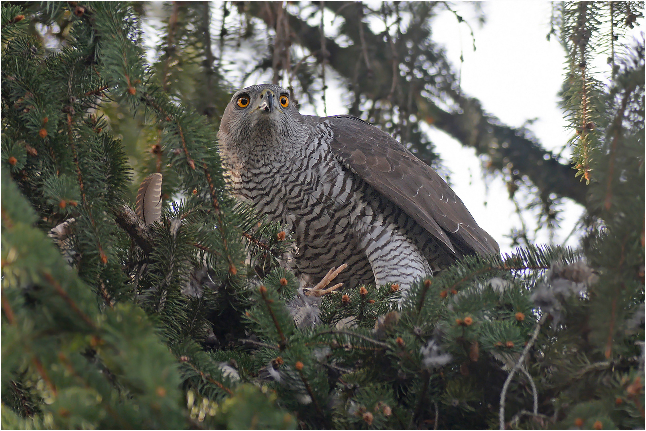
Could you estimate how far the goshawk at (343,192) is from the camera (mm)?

947 mm

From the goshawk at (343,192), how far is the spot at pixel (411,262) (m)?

0.119 m

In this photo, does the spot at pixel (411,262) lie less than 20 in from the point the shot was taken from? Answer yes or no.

no

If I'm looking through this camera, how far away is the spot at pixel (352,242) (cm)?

97.2 cm

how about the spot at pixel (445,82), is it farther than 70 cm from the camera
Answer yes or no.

yes

